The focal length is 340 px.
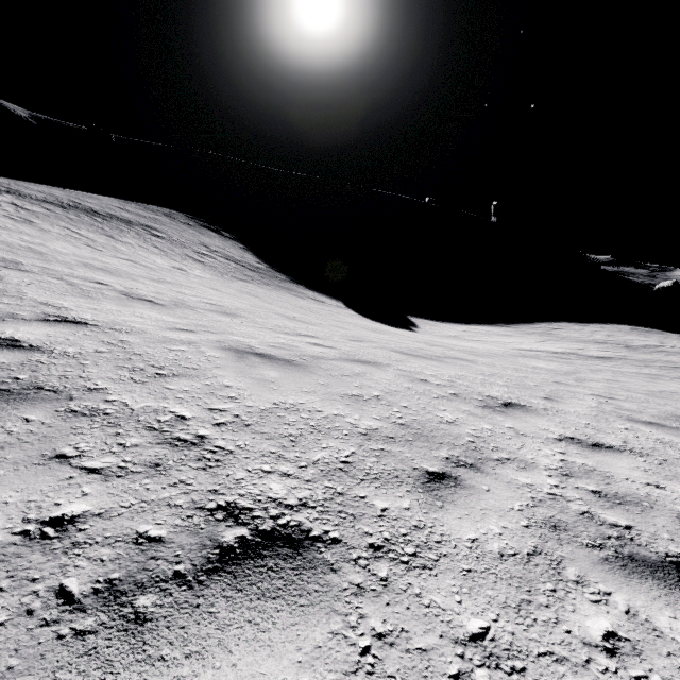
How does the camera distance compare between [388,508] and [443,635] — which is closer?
[443,635]

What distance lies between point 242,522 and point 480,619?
1105 mm

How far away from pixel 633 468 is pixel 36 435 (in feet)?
15.6

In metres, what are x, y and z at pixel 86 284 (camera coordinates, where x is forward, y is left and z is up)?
(7.07, 5.27, 1.16)

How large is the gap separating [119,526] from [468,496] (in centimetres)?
198

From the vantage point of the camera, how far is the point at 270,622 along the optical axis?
1223mm

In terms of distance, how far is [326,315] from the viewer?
53.4 ft

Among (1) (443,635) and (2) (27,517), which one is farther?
(2) (27,517)

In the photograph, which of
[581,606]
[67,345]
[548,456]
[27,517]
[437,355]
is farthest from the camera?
[437,355]

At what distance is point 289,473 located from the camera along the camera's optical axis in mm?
2105

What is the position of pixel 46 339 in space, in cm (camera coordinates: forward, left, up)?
(343, 296, 1)

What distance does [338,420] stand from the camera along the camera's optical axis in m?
3.01

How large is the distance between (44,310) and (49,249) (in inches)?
317

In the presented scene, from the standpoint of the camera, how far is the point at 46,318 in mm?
4094

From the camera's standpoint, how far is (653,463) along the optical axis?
3.44 metres

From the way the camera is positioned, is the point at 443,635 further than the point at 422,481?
No

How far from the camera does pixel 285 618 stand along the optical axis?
1.24m

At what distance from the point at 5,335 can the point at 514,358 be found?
1265 centimetres

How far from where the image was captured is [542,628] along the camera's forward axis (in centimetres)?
139

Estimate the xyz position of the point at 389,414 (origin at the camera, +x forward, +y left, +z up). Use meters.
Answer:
(3.38, -0.49, -0.75)

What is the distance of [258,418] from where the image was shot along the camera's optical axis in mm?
2734

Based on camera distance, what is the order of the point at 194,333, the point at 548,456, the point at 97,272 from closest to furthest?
the point at 548,456, the point at 194,333, the point at 97,272

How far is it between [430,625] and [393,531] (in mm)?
494
